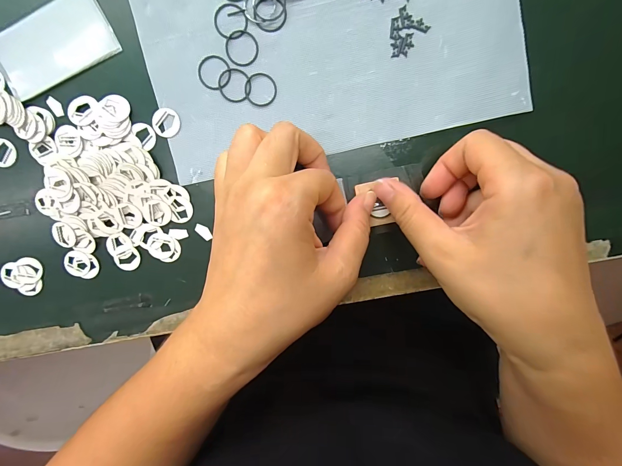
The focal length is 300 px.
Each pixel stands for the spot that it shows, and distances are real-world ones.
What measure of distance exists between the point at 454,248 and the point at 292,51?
154 millimetres

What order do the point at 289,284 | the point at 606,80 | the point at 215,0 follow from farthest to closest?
the point at 606,80
the point at 215,0
the point at 289,284

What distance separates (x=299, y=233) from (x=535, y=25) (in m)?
0.227

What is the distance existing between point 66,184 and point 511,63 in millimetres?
295

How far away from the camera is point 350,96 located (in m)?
0.198

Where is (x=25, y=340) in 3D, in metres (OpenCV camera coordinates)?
(-0.205, 0.078, 0.217)

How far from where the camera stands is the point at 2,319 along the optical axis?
218 mm

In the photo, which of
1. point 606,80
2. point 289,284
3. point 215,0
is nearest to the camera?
point 289,284

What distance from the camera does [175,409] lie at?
0.538ft

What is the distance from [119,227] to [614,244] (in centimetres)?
34.1

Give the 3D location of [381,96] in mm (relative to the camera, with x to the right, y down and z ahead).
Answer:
(46, -89, 196)

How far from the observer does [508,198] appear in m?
0.140

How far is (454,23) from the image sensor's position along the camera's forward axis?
0.188 meters

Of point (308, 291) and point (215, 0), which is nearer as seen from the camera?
point (308, 291)

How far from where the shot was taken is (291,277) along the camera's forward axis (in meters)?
0.144

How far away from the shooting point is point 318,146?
185mm

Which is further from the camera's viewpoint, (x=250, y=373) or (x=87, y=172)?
(x=87, y=172)

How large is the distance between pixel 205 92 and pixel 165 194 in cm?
7.1

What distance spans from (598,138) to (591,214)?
5.3 centimetres

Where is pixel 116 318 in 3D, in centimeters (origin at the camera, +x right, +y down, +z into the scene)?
(-14.0, 6.1, 21.8)

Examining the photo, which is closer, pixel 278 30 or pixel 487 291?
pixel 487 291

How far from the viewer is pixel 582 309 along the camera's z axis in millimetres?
143

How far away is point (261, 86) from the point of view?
195mm
